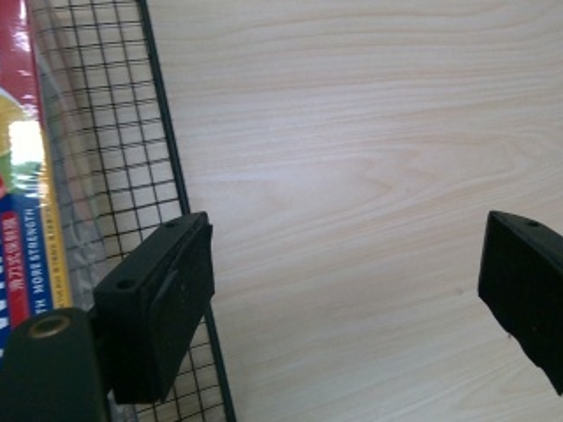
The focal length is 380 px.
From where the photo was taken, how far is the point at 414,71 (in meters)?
0.29

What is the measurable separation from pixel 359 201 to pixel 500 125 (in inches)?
5.64

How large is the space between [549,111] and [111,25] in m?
0.35

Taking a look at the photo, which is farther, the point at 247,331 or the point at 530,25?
the point at 530,25

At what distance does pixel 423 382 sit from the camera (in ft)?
0.86

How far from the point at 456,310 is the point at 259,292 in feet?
0.48

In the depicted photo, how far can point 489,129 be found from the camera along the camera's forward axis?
0.30 meters

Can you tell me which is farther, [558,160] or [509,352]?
[558,160]

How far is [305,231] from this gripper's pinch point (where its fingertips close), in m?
0.15

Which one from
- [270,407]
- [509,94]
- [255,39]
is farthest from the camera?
[509,94]

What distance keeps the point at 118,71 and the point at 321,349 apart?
0.723ft

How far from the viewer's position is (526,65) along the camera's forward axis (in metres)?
0.31

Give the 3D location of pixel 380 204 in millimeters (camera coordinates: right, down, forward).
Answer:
(72, -4, 271)

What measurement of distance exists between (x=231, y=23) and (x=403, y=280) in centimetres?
21.6

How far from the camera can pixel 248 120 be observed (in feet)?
0.85

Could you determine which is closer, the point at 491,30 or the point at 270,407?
the point at 270,407

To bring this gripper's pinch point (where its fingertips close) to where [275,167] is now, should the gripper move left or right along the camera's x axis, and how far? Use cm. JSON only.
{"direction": "left", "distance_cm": 2.2}

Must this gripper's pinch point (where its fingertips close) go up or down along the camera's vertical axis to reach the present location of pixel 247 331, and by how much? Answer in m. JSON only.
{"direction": "down", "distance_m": 0.069}

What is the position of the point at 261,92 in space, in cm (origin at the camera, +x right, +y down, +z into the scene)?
(-1.3, -8.1, 26.2)

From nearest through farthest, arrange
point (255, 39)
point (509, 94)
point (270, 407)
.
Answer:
point (270, 407)
point (255, 39)
point (509, 94)

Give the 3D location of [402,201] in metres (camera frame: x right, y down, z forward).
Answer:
(0.089, -0.007, 0.275)

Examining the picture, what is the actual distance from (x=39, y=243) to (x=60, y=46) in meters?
0.16

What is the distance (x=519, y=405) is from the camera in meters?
0.28

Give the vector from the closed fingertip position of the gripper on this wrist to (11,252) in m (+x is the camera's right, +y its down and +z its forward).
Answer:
(-0.108, 0.006, 0.021)

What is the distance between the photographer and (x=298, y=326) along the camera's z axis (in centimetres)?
25.0

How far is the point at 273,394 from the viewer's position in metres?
0.24

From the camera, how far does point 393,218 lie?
0.27 meters
